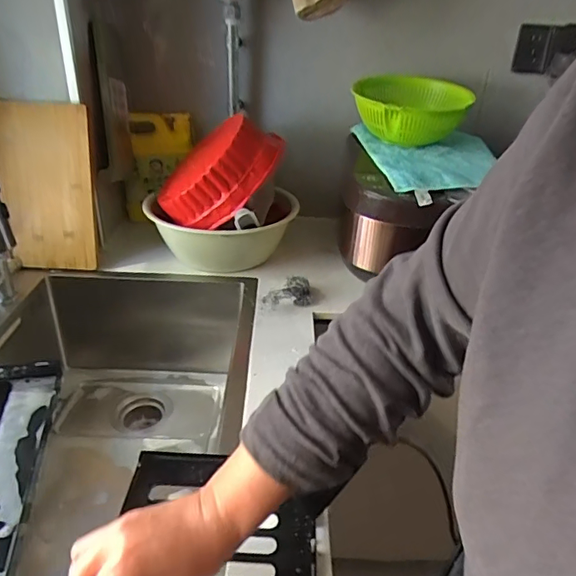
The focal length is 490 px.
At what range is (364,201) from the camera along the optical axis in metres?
0.768

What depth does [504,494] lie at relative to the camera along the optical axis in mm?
226

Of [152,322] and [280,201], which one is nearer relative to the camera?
[280,201]

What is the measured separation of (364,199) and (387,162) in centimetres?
9.3

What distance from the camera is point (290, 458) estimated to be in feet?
1.177

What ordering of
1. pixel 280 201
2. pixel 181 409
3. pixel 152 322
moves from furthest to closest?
pixel 152 322, pixel 280 201, pixel 181 409

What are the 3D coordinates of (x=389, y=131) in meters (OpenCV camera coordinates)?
(0.173, -0.267, 0.846)

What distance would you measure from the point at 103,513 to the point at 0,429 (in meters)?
0.227

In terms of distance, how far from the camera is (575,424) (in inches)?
8.14

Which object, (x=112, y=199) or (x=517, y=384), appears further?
(x=112, y=199)

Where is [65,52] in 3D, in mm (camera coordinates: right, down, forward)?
(-379, -401, 842)

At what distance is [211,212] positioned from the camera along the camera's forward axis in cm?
82.2

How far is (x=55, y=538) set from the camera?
65.5cm

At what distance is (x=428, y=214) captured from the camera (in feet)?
2.475

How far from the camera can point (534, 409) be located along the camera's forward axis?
223 millimetres

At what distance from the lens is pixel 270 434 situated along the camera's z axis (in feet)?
1.202

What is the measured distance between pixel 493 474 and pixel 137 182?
833 millimetres

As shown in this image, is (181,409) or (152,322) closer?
(181,409)

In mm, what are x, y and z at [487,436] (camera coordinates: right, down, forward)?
(96, 72, 239)

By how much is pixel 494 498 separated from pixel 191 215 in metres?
0.687

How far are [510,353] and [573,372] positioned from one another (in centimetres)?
2.9

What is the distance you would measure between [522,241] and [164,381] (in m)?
0.821

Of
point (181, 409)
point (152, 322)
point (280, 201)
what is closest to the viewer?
point (181, 409)
